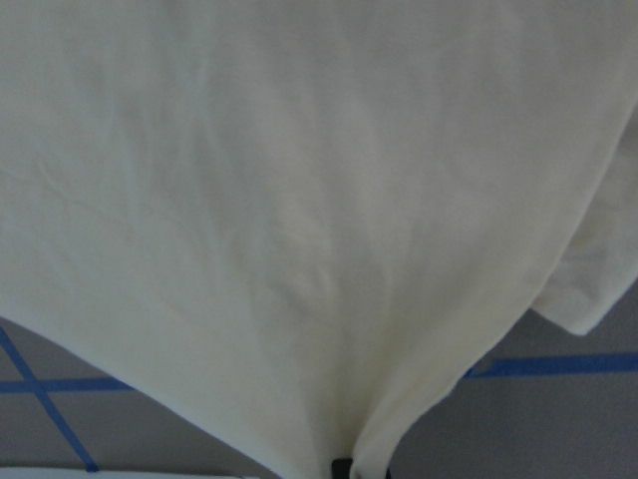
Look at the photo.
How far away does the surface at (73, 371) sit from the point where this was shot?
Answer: 11.0 inches
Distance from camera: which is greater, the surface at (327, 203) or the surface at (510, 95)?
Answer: the surface at (327, 203)
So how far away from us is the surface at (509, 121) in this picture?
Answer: 6.1 inches
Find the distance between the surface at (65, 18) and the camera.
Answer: 6.8 inches
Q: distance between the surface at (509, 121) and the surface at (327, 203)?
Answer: 2.8 inches
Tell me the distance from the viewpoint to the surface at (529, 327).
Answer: 7.6 inches
